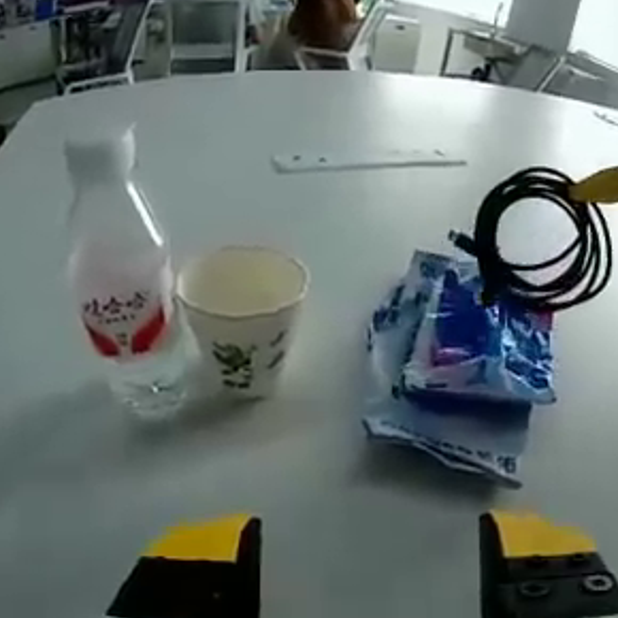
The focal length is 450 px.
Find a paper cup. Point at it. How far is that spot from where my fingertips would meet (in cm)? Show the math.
Where the fingertips would meet: at (362, 496), depth ≈ 12.4 cm
Paper cup: at (241, 295), depth ≈ 27.1 cm
Ahead = object depth - fingertip depth = 27.1 - 12.4 = 14.7 cm
Right of the fingertips ≈ -7.7 cm
Down from the fingertips ≈ -6.8 cm
Straight-line distance = √(ahead² + right² + down²) = √(14.7² + (-7.7)² + (-6.8)²) = 17.9 cm
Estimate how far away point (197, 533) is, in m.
0.096
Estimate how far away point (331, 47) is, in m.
2.181
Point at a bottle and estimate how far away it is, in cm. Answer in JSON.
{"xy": [118, 250], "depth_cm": 17.7}
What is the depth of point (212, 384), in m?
0.283
